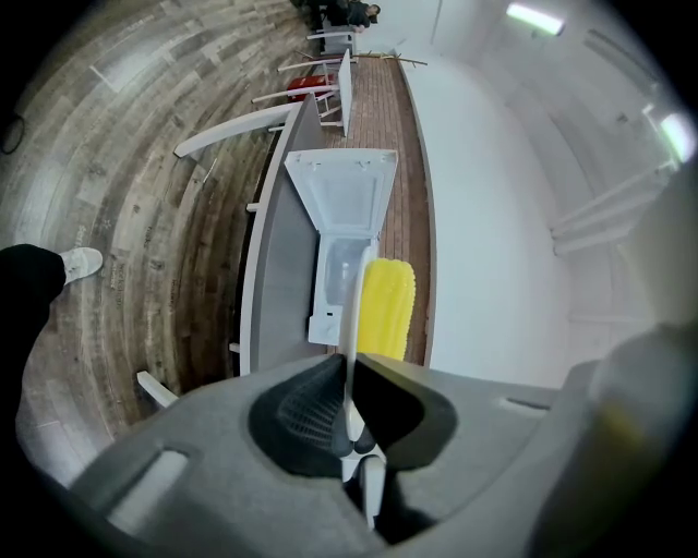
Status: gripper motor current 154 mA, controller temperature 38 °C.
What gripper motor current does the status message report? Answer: 154 mA
If you measured straight from the surface at (429, 235) to the corn at (384, 311) with a ruler, what would you get? Answer: About 1.188 m.
How far does the surface at (429, 235) lie from the point of view of this shot? Answer: About 1.126 m.
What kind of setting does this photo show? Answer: An indoor room
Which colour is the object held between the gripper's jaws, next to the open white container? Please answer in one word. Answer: Yellow
I'd like the distance from the camera to the corn at (384, 311). Answer: About 0.134 m.
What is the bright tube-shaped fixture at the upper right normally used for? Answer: It is normally used to light a room.
